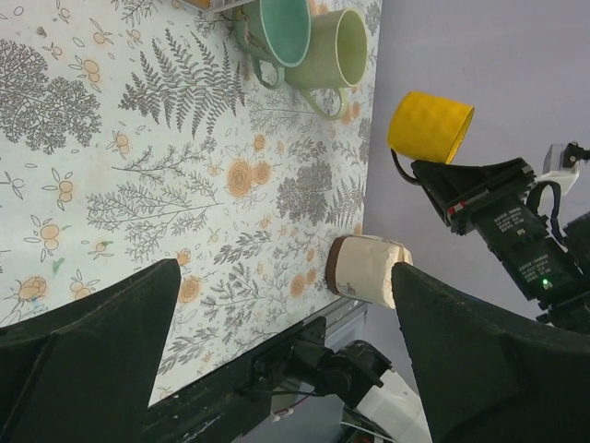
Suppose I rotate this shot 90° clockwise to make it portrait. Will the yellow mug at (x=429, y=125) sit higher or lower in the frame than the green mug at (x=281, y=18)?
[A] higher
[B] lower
[B]

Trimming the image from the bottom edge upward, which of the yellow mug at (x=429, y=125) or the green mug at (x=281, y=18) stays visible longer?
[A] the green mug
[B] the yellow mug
[A]

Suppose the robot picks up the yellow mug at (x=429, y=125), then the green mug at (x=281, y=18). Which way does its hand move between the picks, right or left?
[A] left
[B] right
[A]

